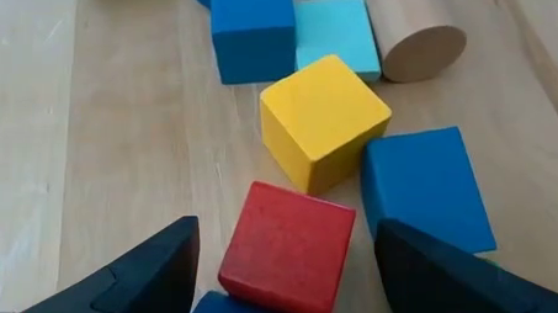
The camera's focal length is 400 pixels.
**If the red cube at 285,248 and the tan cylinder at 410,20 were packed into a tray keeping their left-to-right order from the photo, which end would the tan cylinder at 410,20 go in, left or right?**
Right

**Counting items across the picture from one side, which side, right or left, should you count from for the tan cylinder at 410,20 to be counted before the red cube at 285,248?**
Right

